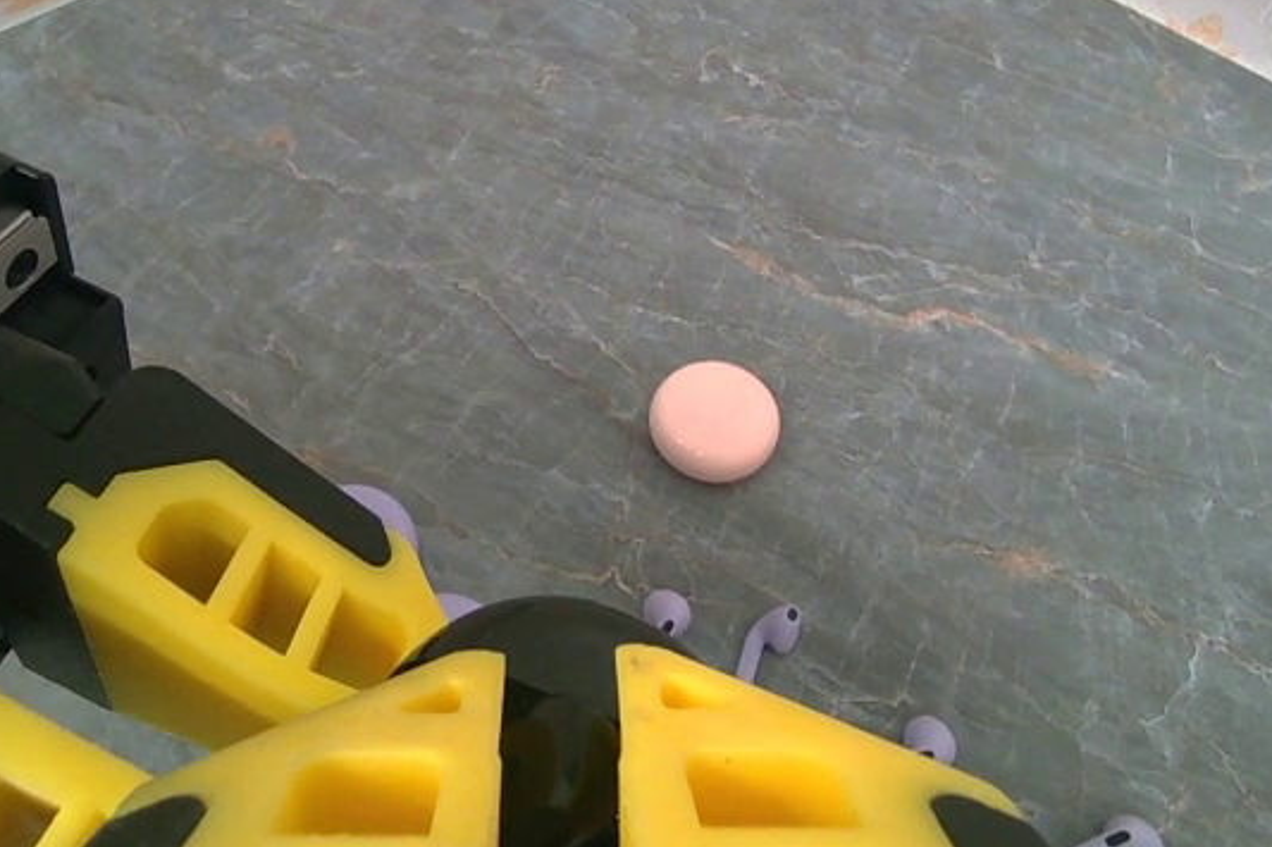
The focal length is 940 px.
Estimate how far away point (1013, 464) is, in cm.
36.5
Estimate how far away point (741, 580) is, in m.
0.34
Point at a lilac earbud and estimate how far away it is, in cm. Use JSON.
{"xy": [779, 631], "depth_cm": 31.4}
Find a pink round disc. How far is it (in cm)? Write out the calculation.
Position in the image: (714, 421)
Edge pixels: (650, 422), (779, 422)
Apparent span = 779 − 650 = 129 px
Actual span ≈ 4.8 cm
Depth = focal length × actual span ÷ apparent span = 940 × 4.8 ÷ 129 = 35.0 cm
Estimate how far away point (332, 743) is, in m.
0.07
